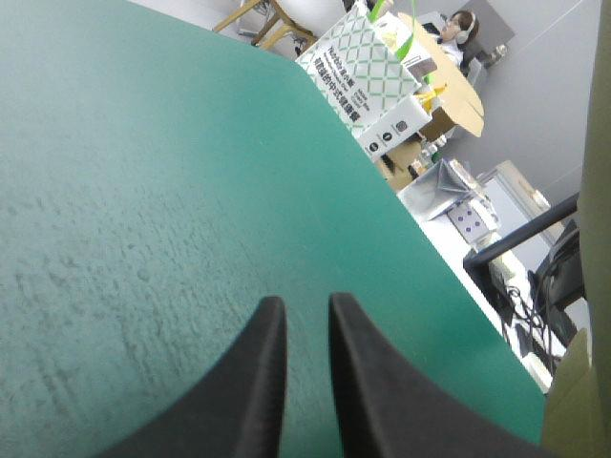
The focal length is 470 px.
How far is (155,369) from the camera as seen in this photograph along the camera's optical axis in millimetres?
290

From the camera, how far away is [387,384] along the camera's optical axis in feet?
0.250

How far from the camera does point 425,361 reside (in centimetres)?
52.6

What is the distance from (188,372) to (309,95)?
593 mm

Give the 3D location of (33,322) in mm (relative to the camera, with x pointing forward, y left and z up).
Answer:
(258, 145, -64)

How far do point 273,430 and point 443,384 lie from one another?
1.594 ft

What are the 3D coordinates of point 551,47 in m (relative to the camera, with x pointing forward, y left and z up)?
(3.938, -2.060, 1.309)

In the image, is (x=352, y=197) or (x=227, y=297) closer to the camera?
(x=227, y=297)

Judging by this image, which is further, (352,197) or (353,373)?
(352,197)

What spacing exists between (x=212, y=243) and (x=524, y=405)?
0.511 meters

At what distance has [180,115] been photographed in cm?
48.4

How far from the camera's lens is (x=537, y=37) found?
3.974m

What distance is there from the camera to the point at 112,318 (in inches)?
11.45

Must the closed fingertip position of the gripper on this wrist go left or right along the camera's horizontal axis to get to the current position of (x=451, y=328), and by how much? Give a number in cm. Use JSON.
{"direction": "right", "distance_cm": 19.7}

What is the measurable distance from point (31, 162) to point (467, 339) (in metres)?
0.561

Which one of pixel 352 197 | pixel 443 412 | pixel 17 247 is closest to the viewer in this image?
pixel 443 412

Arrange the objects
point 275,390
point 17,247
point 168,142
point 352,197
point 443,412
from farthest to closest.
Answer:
point 352,197 > point 168,142 > point 17,247 > point 275,390 > point 443,412

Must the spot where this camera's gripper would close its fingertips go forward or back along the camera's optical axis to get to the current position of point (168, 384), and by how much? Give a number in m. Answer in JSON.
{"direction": "forward", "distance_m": 0.171}

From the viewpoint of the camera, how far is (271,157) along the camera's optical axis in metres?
0.568

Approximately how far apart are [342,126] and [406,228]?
0.718 ft

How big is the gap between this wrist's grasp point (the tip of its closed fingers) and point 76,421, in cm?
18.6

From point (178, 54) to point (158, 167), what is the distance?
213mm

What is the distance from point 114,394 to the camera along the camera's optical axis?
0.263 meters

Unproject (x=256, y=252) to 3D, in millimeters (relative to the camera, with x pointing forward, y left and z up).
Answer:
(431, 41, -43)

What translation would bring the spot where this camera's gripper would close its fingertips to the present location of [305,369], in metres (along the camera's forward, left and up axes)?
(0.263, -0.001, -0.102)

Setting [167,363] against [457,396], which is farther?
[457,396]

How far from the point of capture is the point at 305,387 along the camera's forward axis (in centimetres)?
37.1
